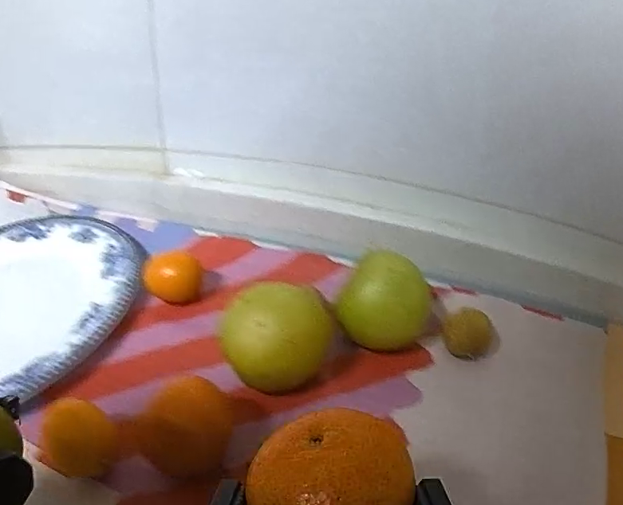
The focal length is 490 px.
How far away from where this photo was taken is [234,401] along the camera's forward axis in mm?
221

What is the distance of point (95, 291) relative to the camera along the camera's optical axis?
287 millimetres

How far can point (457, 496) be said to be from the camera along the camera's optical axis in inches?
6.95

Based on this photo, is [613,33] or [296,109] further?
[296,109]

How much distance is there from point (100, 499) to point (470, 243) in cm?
23.0

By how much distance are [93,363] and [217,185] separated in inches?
5.72

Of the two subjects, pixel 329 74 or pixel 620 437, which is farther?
pixel 329 74

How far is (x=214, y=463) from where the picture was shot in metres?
0.177

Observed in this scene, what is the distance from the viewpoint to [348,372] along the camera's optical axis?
23.9 centimetres

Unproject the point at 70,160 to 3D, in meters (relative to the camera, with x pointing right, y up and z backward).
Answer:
(-0.202, 0.087, -0.380)

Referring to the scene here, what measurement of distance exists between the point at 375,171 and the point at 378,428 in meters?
0.203

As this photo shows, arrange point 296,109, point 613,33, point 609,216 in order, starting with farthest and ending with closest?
1. point 296,109
2. point 609,216
3. point 613,33

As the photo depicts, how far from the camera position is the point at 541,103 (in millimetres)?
231

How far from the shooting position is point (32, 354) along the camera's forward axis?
0.240m

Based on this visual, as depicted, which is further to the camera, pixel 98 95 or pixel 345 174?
pixel 98 95

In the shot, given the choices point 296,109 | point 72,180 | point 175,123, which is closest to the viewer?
point 296,109

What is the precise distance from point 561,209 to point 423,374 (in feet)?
0.404

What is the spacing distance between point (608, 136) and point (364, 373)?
0.181m

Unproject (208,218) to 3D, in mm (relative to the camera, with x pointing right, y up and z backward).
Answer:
(-71, 25, -336)

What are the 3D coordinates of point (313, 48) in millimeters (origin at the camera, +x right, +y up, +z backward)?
(1, 118, -266)

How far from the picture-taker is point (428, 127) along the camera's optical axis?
26.4 cm

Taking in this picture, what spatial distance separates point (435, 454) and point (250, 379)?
0.088 metres

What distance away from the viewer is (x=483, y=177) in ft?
0.867
